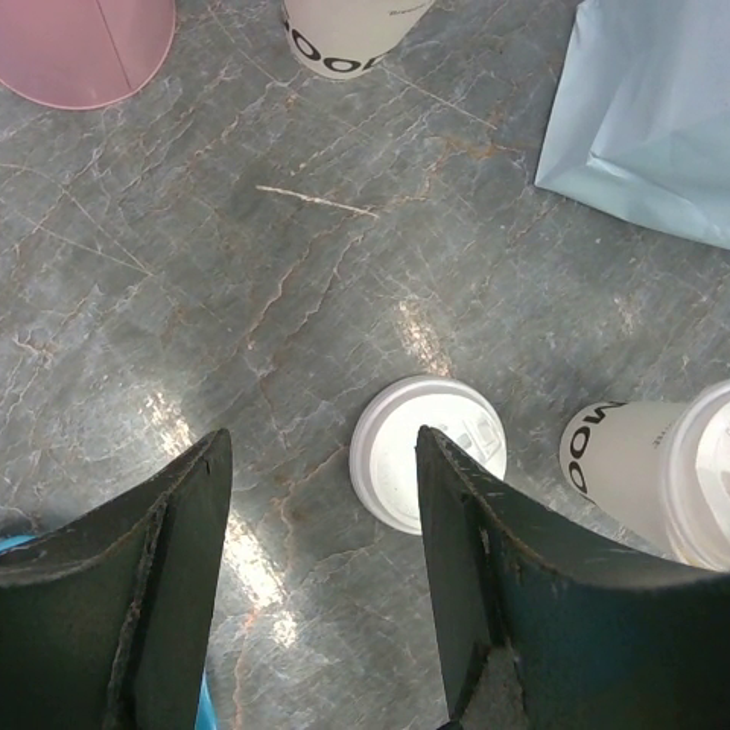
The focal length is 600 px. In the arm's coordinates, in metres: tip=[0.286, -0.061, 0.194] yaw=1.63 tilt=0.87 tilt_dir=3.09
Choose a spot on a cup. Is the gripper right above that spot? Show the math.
Cup: pixel (339, 38)
Going straight down, the gripper lands at: (280, 396)
Offset right in the picture ≈ 0.025 m
Offset up in the picture ≈ 0.171 m
Picture right, in the arm's axes = (cos(yaw), sin(yaw)) = (cos(1.63), sin(1.63)) = (-0.059, 0.998)
Picture up, in the arm's axes = (-sin(yaw), cos(yaw)) = (-0.998, -0.059)
Move = offset right * picture right + offset up * picture up = 0.025 * (-0.059, 0.998) + 0.171 * (-0.998, -0.059) = (-0.172, 0.015) m
Target = tip + move = (0.286, -0.061) + (-0.172, 0.015) = (0.114, -0.046) m
Distance to move = sqrt((-0.172)^2 + 0.015^2) = 0.173 m
Lined up (within 0.02 m)? 0.173 >= 0.02, so no
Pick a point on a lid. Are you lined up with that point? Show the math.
Lid: pixel (444, 403)
Going straight down, the gripper lands at: (280, 396)
Offset right in the picture ≈ 0.088 m
Offset up in the picture ≈ -0.003 m
Picture right, in the arm's axes = (cos(yaw), sin(yaw)) = (cos(1.63), sin(1.63)) = (-0.059, 0.998)
Picture up, in the arm's axes = (-sin(yaw), cos(yaw)) = (-0.998, -0.059)
Move = offset right * picture right + offset up * picture up = 0.088 * (-0.059, 0.998) + (-0.003) * (-0.998, -0.059) = (-0.002, 0.088) m
Target = tip + move = (0.286, -0.061) + (-0.002, 0.088) = (0.284, 0.027) m
Distance to move = sqrt((-0.002)^2 + 0.088^2) = 0.088 m
Lined up (within 0.02 m)? 0.088 >= 0.02, so no
